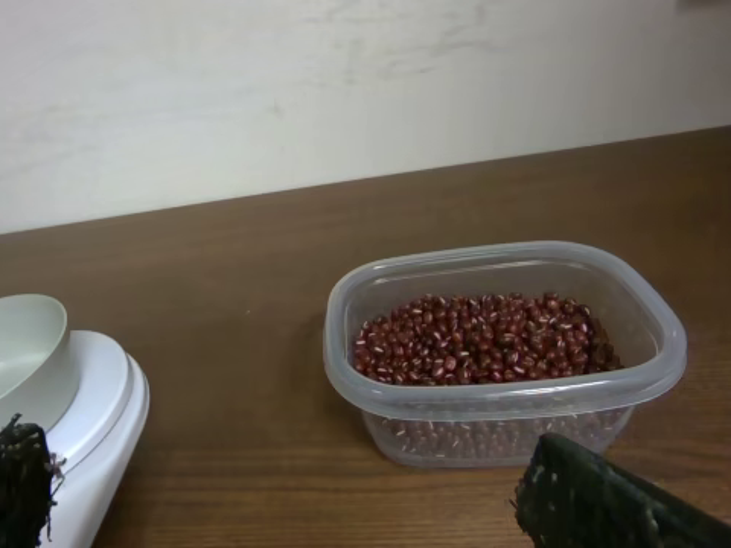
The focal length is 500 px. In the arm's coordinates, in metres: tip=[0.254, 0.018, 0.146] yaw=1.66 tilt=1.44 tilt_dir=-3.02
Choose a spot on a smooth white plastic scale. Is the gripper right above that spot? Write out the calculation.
Smooth white plastic scale: at (93, 436)
Going straight down, the gripper lands: below the picture
Gap right in the picture ≈ -0.141 m
Gap up in the picture ≈ 0.123 m
Picture right, in the arm's axes = (cos(yaw), sin(yaw)) = (cos(1.66), sin(1.66)) = (-0.089, 0.996)
Picture up, in the arm's axes = (-sin(yaw), cos(yaw)) = (-0.996, -0.089)
Move = gap right × picture right + gap up × picture up = -0.141 × (-0.089, 0.996) + 0.123 × (-0.996, -0.089) = (-0.110, -0.151) m
Goal = tip + move = (0.254, 0.018) + (-0.110, -0.151) = (0.144, -0.133) m
Length of the move = √((-0.110)² + (-0.151)²) = 0.187 m
Lined up (within 0.02 m)? 0.187 ≥ 0.02, so no
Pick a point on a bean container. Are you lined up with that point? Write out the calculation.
Bean container: at (448, 426)
Going straight down, the gripper lands: below the picture
Gap right in the picture ≈ 0.048 m
Gap up in the picture ≈ 0.093 m
Picture right, in the arm's axes = (cos(yaw), sin(yaw)) = (cos(1.66), sin(1.66)) = (-0.089, 0.996)
Picture up, in the arm's axes = (-sin(yaw), cos(yaw)) = (-0.996, -0.089)
Move = gap right × picture right + gap up × picture up = 0.048 × (-0.089, 0.996) + 0.093 × (-0.996, -0.089) = (-0.097, 0.040) m
Goal = tip + move = (0.254, 0.018) + (-0.097, 0.040) = (0.157, 0.058) m
Length of the move = √((-0.097)² + 0.040²) = 0.105 m
Lined up (within 0.02 m)? 0.105 ≥ 0.02, so no
